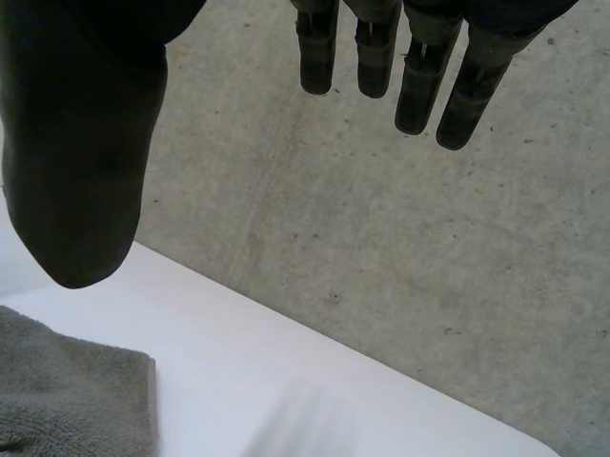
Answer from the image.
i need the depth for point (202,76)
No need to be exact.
Roughly 73 cm.

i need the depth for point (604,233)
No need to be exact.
Roughly 57 cm.

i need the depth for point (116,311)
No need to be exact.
Roughly 54 cm.

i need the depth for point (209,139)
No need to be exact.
Roughly 74 cm.

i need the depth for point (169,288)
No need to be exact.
Roughly 65 cm.

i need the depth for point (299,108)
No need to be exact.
Roughly 68 cm.

